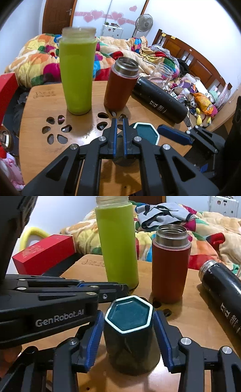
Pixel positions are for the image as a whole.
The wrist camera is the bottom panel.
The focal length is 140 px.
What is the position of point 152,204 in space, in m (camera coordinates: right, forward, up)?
(0.609, 2.301, 1.717)

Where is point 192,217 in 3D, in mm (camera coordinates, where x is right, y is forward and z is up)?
(402, 633, 420)

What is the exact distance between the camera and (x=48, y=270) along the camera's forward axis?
0.54 m

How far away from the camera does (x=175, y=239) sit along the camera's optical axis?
0.549ft

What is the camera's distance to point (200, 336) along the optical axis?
18.9 centimetres

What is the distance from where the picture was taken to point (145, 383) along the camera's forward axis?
15.5cm

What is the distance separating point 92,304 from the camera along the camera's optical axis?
0.10m

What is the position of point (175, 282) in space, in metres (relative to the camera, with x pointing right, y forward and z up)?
(0.086, 0.212, 0.016)

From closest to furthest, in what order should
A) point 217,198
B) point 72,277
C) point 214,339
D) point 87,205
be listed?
point 214,339, point 72,277, point 217,198, point 87,205

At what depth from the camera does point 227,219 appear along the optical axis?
678 millimetres

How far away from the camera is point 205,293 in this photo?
0.25m

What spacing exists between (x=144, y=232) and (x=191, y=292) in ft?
1.29

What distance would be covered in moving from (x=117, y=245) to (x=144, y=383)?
20.7 cm

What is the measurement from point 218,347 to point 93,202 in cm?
227.0

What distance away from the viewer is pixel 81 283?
0.453ft

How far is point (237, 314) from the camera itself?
0.512ft

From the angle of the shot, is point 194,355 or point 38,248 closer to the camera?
point 194,355

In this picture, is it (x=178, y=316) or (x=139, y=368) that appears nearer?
(x=139, y=368)

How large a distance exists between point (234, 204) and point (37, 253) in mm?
1882

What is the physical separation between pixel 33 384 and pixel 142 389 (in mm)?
143

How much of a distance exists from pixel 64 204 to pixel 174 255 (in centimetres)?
169.7

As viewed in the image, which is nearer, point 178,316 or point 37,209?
point 178,316

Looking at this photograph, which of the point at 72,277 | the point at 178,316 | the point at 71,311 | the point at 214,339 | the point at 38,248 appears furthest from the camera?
the point at 38,248
